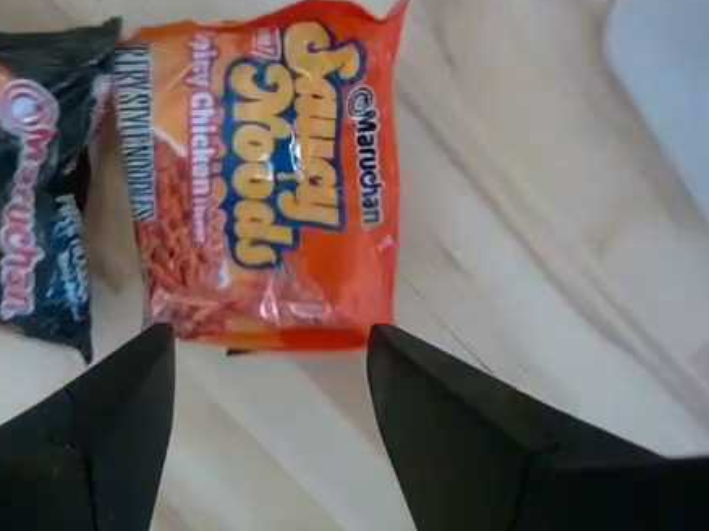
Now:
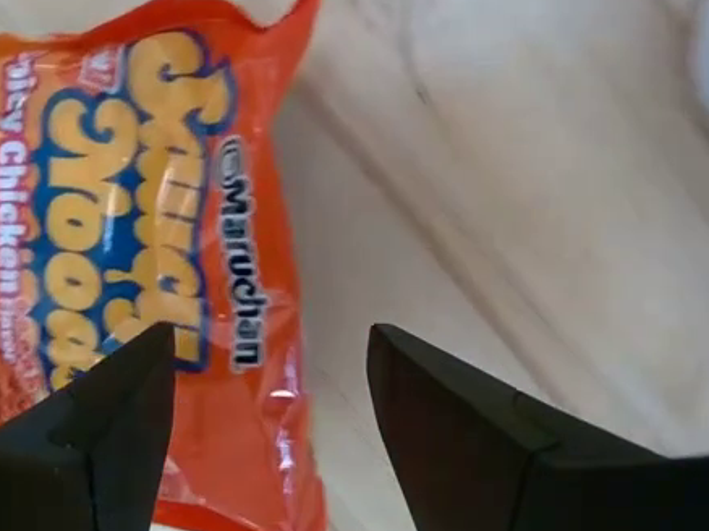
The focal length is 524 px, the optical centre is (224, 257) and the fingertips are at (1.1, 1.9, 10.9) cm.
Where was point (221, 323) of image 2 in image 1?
[353, 201]
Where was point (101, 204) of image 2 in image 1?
[272, 131]
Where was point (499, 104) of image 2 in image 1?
[497, 68]
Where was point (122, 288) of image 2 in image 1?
[287, 184]
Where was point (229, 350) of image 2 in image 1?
[359, 216]
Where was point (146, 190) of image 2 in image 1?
[299, 121]
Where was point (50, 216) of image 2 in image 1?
[236, 140]
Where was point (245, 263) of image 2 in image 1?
[371, 161]
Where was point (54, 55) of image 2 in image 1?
[226, 35]
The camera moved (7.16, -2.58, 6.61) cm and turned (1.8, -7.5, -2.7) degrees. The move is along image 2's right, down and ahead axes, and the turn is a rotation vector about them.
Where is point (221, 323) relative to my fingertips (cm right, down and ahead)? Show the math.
In image 1: (353, 201)
Lens distortion: small
Without the rotation = (353, 201) rotated by (-1.8, 7.5, 2.7) degrees = (430, 224)
Shift in x = 430 - 221 = 209 px
Pixels from centre = 430 - 224 = 206 px
Depth = (focal length * move right - pixels from centre * move ahead) / shift = (524 * 7.16 - 206 * 6.61) / 209 = (3751.84 - 1361.66) / 209 = 2390.18 / 209 = 11.4 cm
Right of the camera = (x - centre x) * depth / focal length = (221 - 224) * 11.4 / 524 = -0.1 cm
Down from the camera = (y - centre y) * depth / focal length = (323 - 257) * 11.4 / 524 = 1.4 cm
Offset = (right, down, depth) - fingertips = (-0.1, 1.4, 11.4) - (1.1, 1.9, 10.9) = (-1.2, -0.5, 0.5) cm
Is that point where the fingertips would close? maybe
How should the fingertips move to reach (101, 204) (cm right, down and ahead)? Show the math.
In image 1: (272, 131)
Lens distortion: small
Without the rotation = (272, 131) rotated by (-1.8, 7.5, 2.7) degrees = (347, 150)
Shift in x = 347 - 101 = 246 px
Pixels from centre = 347 - 224 = 123 px
Depth = (focal length * move right - pixels from centre * move ahead) / shift = (524 * 7.16 - 123 * 6.61) / 246 = (3751.84 - 813.03) / 246 = 2938.81 / 246 = 11.9 cm
Right of the camera = (x - centre x) * depth / focal length = (101 - 224) * 11.9 / 524 = -2.8 cm
Down from the camera = (y - centre y) * depth / focal length = (204 - 257) * 11.9 / 524 = -1.2 cm
Offset = (right, down, depth) - fingertips = (-2.8, -1.2, 11.9) - (1.1, 1.9, 10.9) = (-3.9, -3.1, 1.0) cm
Is that point where the fingertips would close? no
